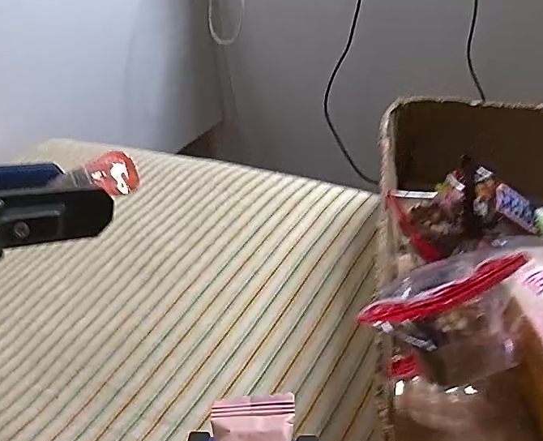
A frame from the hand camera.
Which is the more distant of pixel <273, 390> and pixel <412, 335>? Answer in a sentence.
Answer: Looking at pixel <273, 390> and pixel <412, 335>, the one further back is pixel <273, 390>.
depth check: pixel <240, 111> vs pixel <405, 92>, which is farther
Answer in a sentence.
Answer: Depth comparison of pixel <240, 111> and pixel <405, 92>: the farther is pixel <240, 111>.
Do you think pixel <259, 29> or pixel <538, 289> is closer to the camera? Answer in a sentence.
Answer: In the comparison between pixel <259, 29> and pixel <538, 289>, the closer to the camera is pixel <538, 289>.
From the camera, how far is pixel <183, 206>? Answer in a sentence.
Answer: Pixel <183, 206> is at a depth of 342 millimeters.
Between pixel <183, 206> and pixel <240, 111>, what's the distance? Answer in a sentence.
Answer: Going straight from pixel <183, 206> to pixel <240, 111> covers 427 millimeters.
